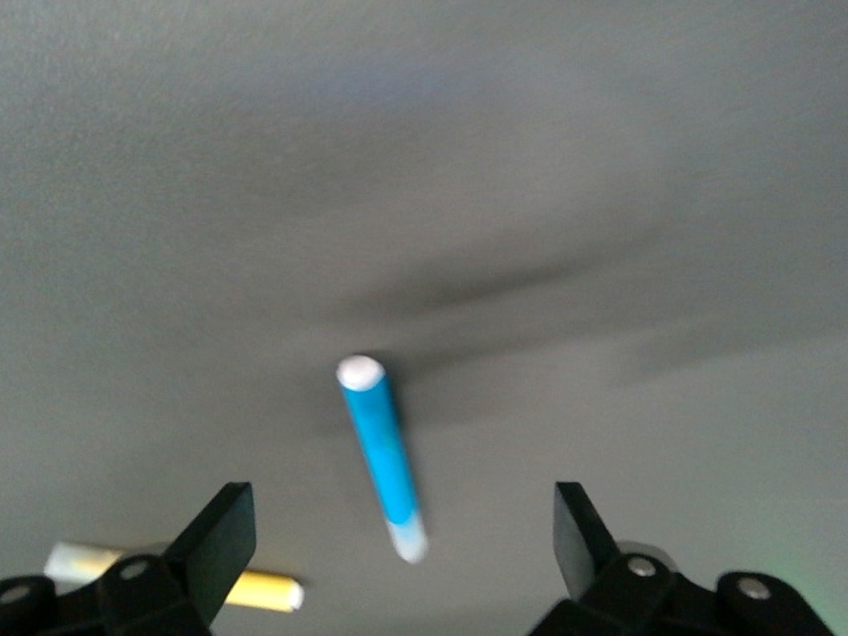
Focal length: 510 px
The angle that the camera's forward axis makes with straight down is 38°.
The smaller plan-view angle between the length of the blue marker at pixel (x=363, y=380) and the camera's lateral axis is 82°.
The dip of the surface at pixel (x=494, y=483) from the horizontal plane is 0°.
